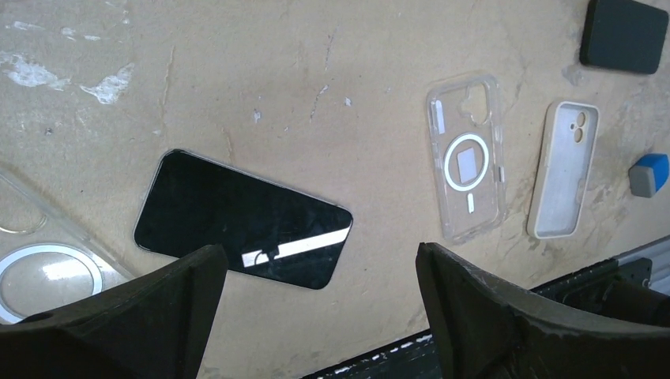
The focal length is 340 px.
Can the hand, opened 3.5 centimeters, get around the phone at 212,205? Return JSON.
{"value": false}
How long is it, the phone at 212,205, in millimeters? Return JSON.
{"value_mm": 144}
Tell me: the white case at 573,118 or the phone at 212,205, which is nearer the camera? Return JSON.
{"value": "phone"}
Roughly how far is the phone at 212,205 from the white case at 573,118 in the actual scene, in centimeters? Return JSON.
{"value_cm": 38.3}
